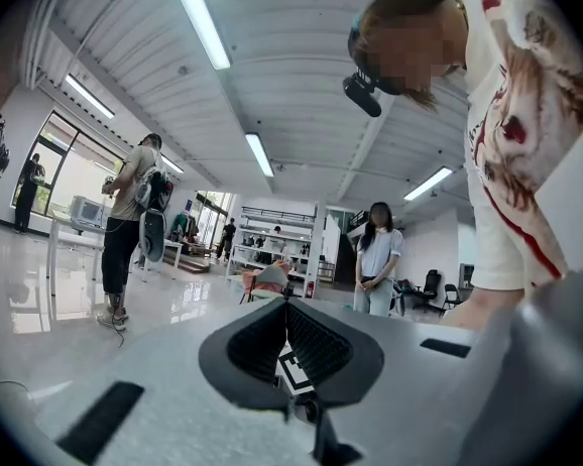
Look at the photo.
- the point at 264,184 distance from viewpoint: 4.25 m.
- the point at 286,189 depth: 4.38 m.
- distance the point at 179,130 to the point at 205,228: 3.64 m.
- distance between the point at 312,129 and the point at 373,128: 0.93 m.
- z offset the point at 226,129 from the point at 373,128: 0.60 m.
